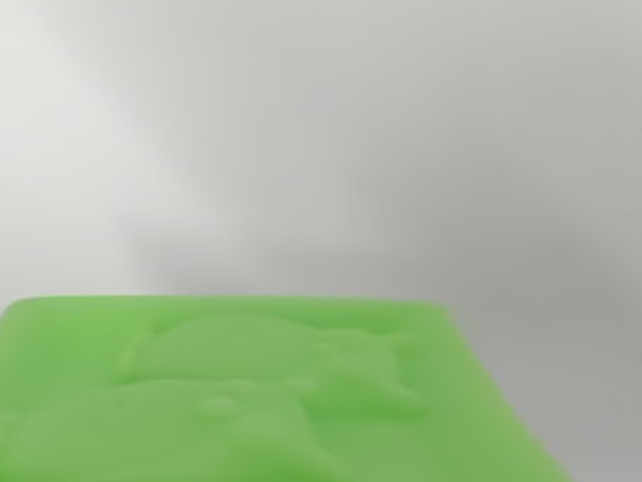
| lens-to-point at (315, 8) distance | 15.3cm |
| the point at (422, 27) camera distance | 15.6cm |
| the point at (557, 2) distance to camera | 15.7cm |
| Euclidean the point at (363, 48)–the point at (315, 8) | 1.0cm |
| sensor-to-point at (61, 280) distance | 15.9cm |
| Euclidean distance the point at (422, 27) to the point at (635, 296) | 6.2cm |
